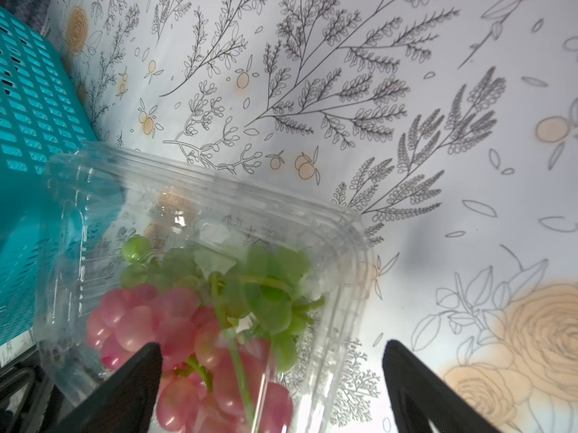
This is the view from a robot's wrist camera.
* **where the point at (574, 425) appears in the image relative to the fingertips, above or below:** below
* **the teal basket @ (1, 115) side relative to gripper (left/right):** left
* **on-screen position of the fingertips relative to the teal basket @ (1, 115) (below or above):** below
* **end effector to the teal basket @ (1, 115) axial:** 4.1 in
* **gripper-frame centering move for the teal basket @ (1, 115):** left by 6.9 in, up by 2.8 in
